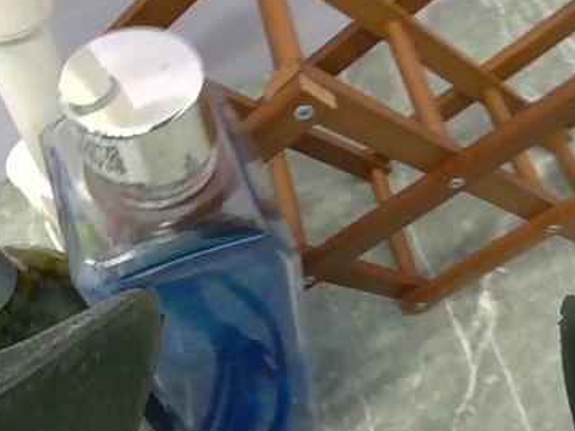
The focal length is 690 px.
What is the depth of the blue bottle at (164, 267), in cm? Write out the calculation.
Physical size ≈ 6.3 cm
Edge pixels: (88, 299), (281, 218)
Size in the image = √((281 - 88)² + (299 - 218)²) = 209 px
Distance = focal length · physical size / size in the image = 690 · 6.3 / 209 = 20.8 cm
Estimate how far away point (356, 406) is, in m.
0.440
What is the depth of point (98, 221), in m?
0.210
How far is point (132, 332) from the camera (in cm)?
13.2
